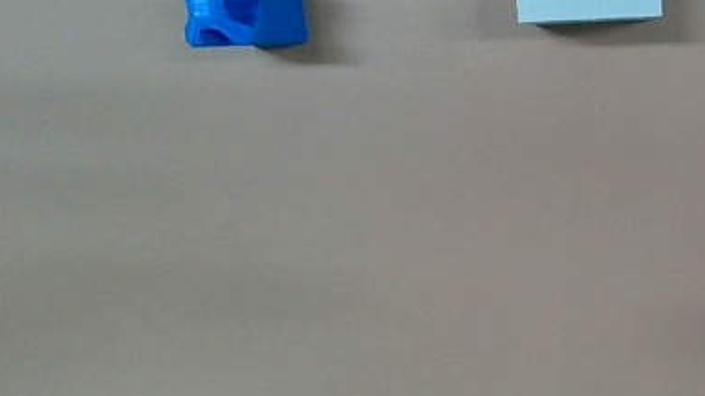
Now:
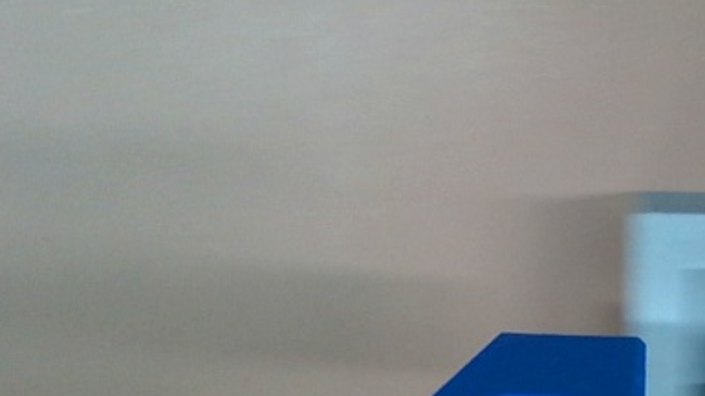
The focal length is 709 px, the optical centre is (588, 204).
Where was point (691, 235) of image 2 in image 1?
out of view
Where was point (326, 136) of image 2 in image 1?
out of view
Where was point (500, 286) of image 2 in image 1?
out of view
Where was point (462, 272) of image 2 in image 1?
out of view
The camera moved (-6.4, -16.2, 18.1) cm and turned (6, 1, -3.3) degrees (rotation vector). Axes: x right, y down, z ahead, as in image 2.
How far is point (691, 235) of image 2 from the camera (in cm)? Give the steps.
In image 1: out of view, so can't triangulate
Depth ≈ 25.9 cm
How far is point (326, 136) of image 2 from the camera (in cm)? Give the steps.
In image 1: out of view, so can't triangulate
Depth ≈ 33.7 cm
